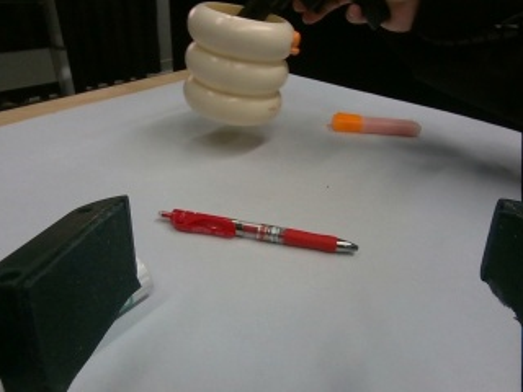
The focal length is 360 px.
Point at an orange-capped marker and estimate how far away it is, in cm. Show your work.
Position in the image: (375, 124)
Opposite edges: (331, 122), (419, 127)
Size in pixels = √((419 − 331)² + (127 − 122)²) = 88 px
Real size ≈ 11.8 cm
Depth = focal length × real size / size in pixels = 360 × 11.8 / 88 = 48.3 cm
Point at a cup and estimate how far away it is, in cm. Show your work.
Position in the image: (241, 64)
Opposite edges: (187, 53), (287, 78)
Size in pixels = √((287 − 187)² + (78 − 53)²) = 103 px
Real size ≈ 9.8 cm
Depth = focal length × real size / size in pixels = 360 × 9.8 / 103 = 34.3 cm
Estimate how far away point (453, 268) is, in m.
0.258
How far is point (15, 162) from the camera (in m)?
0.323
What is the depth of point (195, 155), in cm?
36.7
